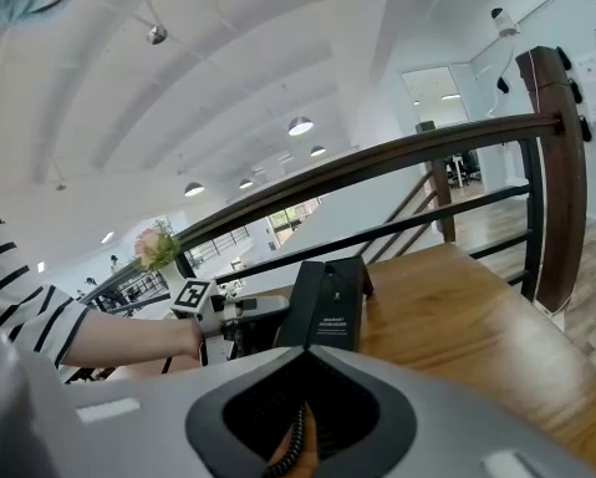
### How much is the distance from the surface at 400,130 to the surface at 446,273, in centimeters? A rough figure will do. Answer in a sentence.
They're about 331 cm apart.

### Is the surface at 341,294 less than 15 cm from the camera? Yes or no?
No.

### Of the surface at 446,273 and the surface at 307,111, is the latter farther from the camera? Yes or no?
Yes.

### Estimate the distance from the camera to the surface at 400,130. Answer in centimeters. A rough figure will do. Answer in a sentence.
I'd say 272 cm.

